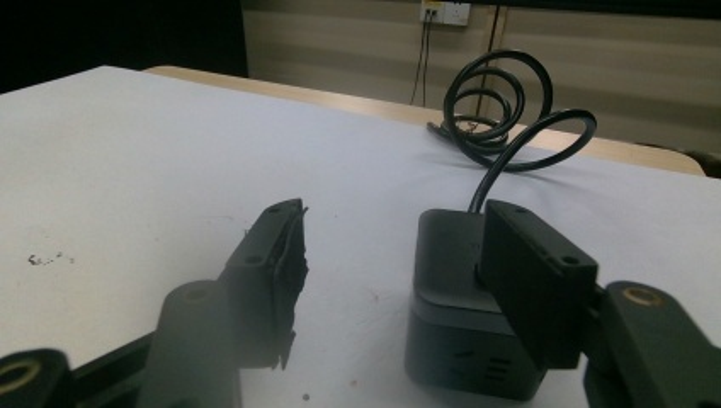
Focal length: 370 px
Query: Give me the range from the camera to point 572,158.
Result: About 33.8 centimetres.
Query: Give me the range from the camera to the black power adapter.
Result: About 13.4 centimetres.
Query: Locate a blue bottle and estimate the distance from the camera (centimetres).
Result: I don't see a blue bottle.
